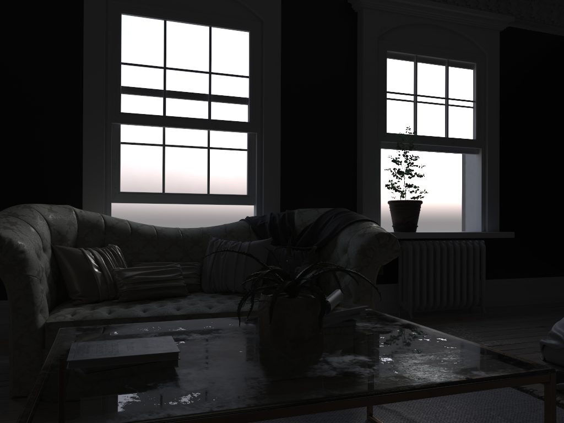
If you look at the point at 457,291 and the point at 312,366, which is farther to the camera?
the point at 457,291

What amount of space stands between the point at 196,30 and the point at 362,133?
6.51 ft

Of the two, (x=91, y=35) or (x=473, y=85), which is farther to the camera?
(x=473, y=85)

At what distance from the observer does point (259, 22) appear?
487 cm

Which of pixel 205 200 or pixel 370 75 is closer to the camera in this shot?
pixel 205 200

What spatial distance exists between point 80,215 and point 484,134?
458 cm

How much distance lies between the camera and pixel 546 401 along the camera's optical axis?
1.46 meters

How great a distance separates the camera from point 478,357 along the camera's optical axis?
1581mm

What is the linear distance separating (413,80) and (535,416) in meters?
3.96

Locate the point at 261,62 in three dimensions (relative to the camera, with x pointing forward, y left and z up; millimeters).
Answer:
(4892, 201, 1590)

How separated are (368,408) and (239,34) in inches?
148

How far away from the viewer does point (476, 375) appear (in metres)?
1.38

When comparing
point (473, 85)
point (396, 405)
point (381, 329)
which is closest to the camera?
point (381, 329)

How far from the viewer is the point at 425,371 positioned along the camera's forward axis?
1424 millimetres

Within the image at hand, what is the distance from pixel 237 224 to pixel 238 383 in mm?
3032

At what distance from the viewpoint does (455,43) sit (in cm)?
568

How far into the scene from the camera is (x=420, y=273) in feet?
17.3

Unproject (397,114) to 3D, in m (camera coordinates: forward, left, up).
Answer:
(5.43, -1.28, 1.18)

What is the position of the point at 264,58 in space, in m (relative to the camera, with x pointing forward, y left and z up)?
(4.85, 0.17, 1.62)

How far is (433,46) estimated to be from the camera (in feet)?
18.3

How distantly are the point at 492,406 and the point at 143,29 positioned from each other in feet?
13.6

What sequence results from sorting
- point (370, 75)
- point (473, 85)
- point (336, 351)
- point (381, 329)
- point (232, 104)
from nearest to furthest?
point (336, 351)
point (381, 329)
point (232, 104)
point (370, 75)
point (473, 85)

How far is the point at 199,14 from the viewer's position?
467 cm
